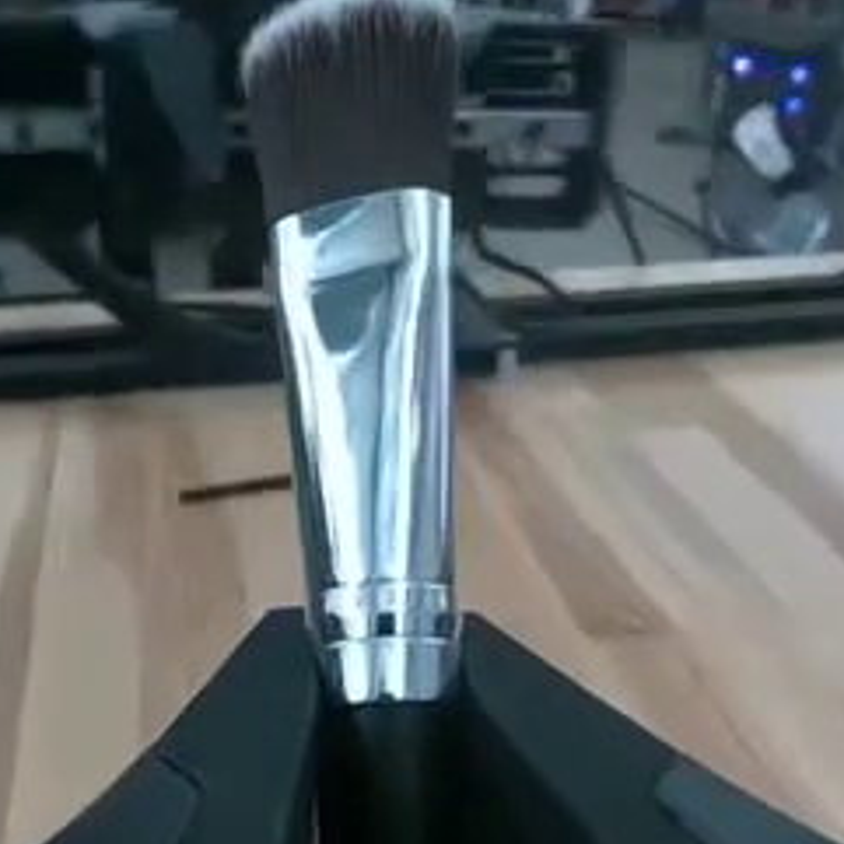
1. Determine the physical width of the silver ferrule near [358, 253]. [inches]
0.5
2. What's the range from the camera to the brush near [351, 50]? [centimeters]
9.8
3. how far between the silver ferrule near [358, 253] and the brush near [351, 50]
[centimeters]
1.8
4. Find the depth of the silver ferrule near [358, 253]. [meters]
0.097
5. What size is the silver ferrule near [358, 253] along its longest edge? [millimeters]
42
